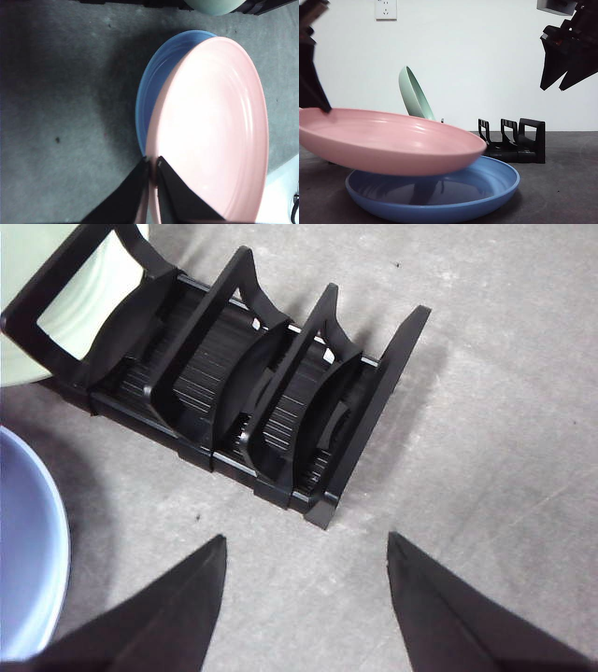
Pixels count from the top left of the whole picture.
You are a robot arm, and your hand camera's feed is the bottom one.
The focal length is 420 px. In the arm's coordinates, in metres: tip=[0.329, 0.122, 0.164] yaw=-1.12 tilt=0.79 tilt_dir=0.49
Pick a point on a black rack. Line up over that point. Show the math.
Black rack: pixel (234, 382)
Where the gripper would land: (312, 591)
Gap right in the picture: about -0.048 m
Gap up in the picture: about 0.117 m
Picture right, in the arm's axes = (cos(yaw), sin(yaw)) = (cos(-1.12), sin(-1.12)) = (0.436, -0.900)
Picture up, in the arm's axes = (-sin(yaw), cos(yaw)) = (0.900, 0.436)
Move = gap right * picture right + gap up * picture up = -0.048 * (0.436, -0.900) + 0.117 * (0.900, 0.436) = (0.084, 0.094) m
New position = tip + move = (0.329, 0.122) + (0.084, 0.094) = (0.413, 0.216) m
Length of the move = sqrt(0.084^2 + 0.094^2) = 0.126 m
Lined up already (within 0.02 m)? 0.126 >= 0.02, so no
